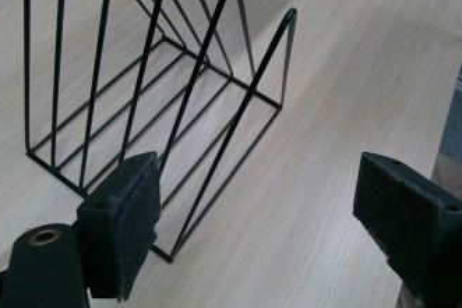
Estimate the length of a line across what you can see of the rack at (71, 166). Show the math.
Physical size ≈ 23.8 cm
Opposite edges: (25, 124), (271, 124)
Size in pixels = 271 - 25 = 246 px
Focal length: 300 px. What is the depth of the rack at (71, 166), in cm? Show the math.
Depth = focal length * physical size / size in pixels = 300 * 23.8 / 246 = 29.0 cm
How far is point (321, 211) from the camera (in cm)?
28.3
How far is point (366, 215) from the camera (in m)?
0.092
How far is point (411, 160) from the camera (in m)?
0.320
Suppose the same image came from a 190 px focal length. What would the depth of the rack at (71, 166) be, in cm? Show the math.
Depth = focal length * physical size / size in pixels = 190 * 23.8 / 246 = 18.4 cm
